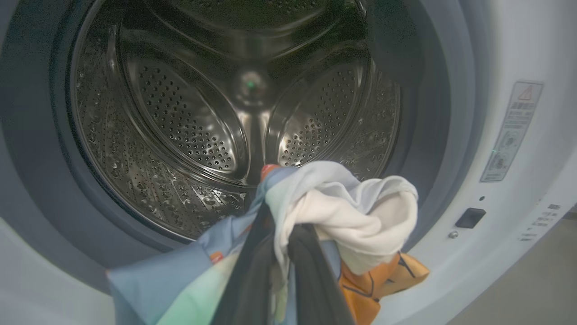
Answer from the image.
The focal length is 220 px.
Q: How far is pixel <275, 127> located from the drum at <180, 122>?
A: 21.2 centimeters
Q: In three-dimensional space, how far apart are pixel <390, 16> and pixel <262, 77>?
A: 33.3 centimeters
Q: How much distance separates the camera from the drum at <180, 122>?
A: 48.6 centimeters
Q: How far do you reckon pixel <531, 75> is from pixel <304, 22>?
A: 36.1 centimeters
Q: Can you see whether pixel <141, 173> or pixel <275, 127> is farther from the camera?
A: Pixel <275, 127>
